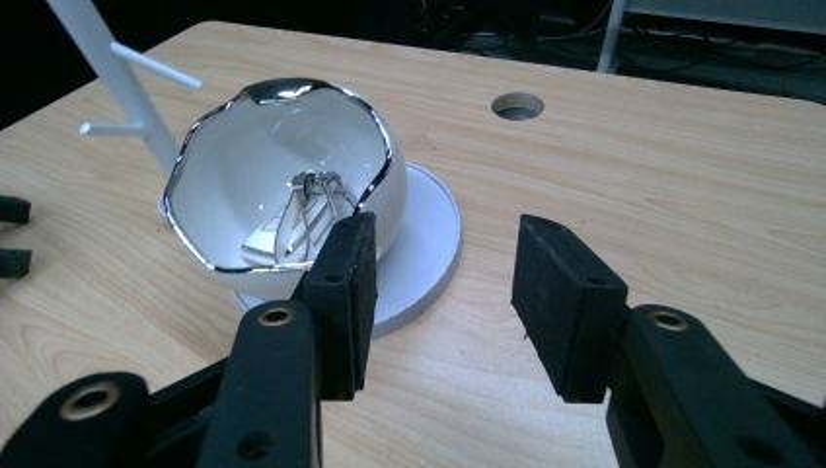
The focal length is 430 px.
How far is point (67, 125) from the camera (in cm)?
48.7
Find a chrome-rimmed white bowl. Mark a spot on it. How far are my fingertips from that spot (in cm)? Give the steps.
Where the fingertips would meet: at (445, 258), depth ≈ 11.2 cm
Chrome-rimmed white bowl: at (297, 127), depth ≈ 28.5 cm
Ahead = object depth - fingertip depth = 28.5 - 11.2 = 17.3 cm
Right of the fingertips ≈ -8.6 cm
Down from the fingertips ≈ -7.8 cm
Distance = √(ahead² + right² + down²) = √(17.3² + (-8.6)² + (-7.8)²) = 20.8 cm
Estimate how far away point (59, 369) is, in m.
0.270
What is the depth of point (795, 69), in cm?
144.9
